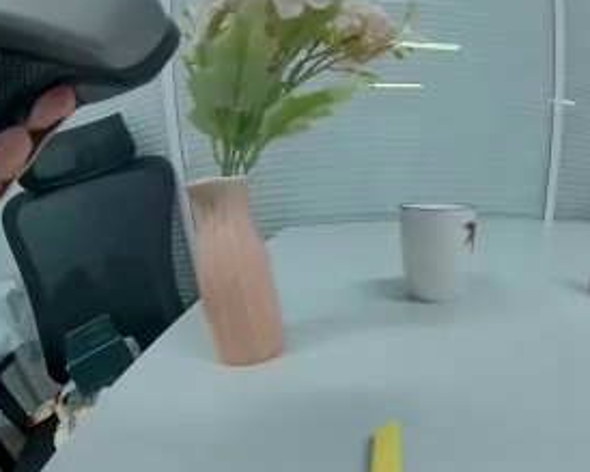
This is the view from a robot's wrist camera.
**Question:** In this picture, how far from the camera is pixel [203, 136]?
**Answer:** Approx. 101.7cm.

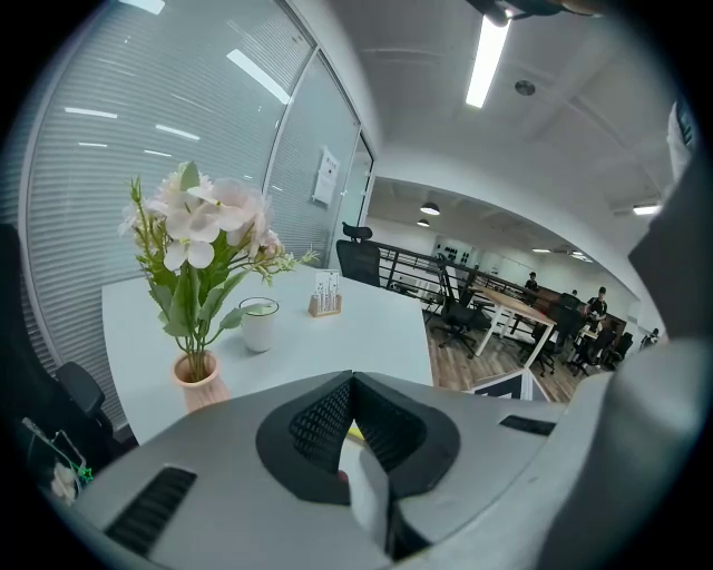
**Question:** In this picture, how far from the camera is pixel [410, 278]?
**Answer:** Approx. 311.1cm.

